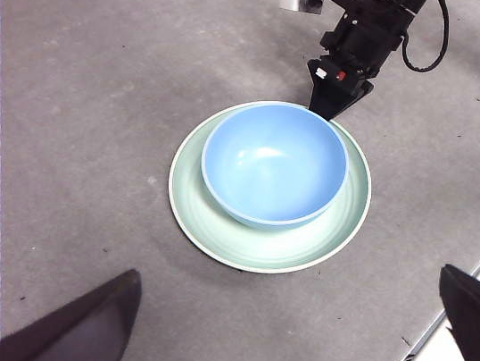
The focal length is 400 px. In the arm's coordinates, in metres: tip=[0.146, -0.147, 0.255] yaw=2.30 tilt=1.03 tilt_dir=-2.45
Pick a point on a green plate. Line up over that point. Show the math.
Green plate: at (244, 247)
Going straight down, the gripper lands: below the picture
Error right in the picture ≈ -0.032 m
Error up in the picture ≈ 0.135 m
Picture right, in the arm's axes = (cos(yaw), sin(yaw)) = (cos(2.30), sin(2.30)) = (-0.666, 0.746)
Picture up, in the arm's axes = (-sin(yaw), cos(yaw)) = (-0.746, -0.666)
Move = error right · picture right + error up · picture up = -0.032 · (-0.666, 0.746) + 0.135 · (-0.746, -0.666) = (-0.079, -0.114) m
Goal = tip + move = (0.146, -0.147) + (-0.079, -0.114) = (0.067, -0.261) m
Distance to move = √((-0.079)² + (-0.114)²) = 0.139 m
Lined up before moving (within 0.02 m)? 0.139 ≥ 0.02, so no
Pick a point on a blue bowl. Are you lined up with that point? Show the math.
Blue bowl: at (274, 158)
Going straight down, the gripper lands: below the picture
Error right in the picture ≈ -0.008 m
Error up in the picture ≈ 0.240 m
Picture right, in the arm's axes = (cos(yaw), sin(yaw)) = (cos(2.30), sin(2.30)) = (-0.666, 0.746)
Picture up, in the arm's axes = (-sin(yaw), cos(yaw)) = (-0.746, -0.666)
Move = error right · picture right + error up · picture up = -0.008 · (-0.666, 0.746) + 0.240 · (-0.746, -0.666) = (-0.174, -0.166) m
Goal = tip + move = (0.146, -0.147) + (-0.174, -0.166) = (-0.028, -0.313) m
Distance to move = √((-0.174)² + (-0.166)²) = 0.240 m
Lined up (within 0.02 m)? 0.240 ≥ 0.02, so no
